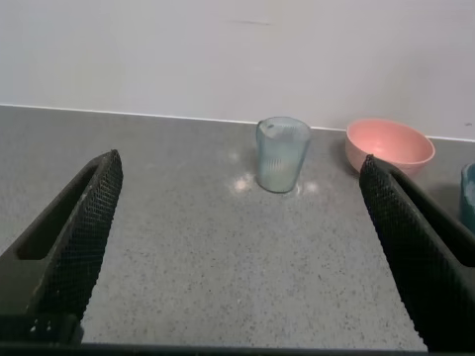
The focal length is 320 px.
Prompt: Can you estimate how long the cup is (m)? Digits only.
Response: 0.129

Prompt: Quick check: width of the cup (m)? Digits only.
Response: 0.077

Prompt: Where along the depth axis is the bowl, counting from the camera (m)? Digits only.
Response: 0.609

